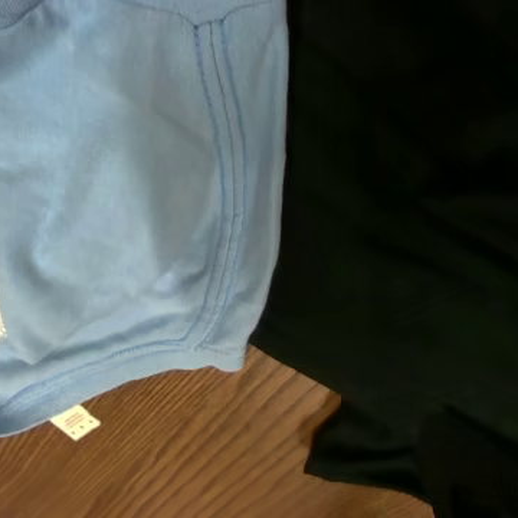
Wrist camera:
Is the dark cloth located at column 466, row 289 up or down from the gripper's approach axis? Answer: Down
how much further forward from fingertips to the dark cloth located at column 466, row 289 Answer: 4.1 inches
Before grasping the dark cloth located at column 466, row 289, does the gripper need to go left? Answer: No
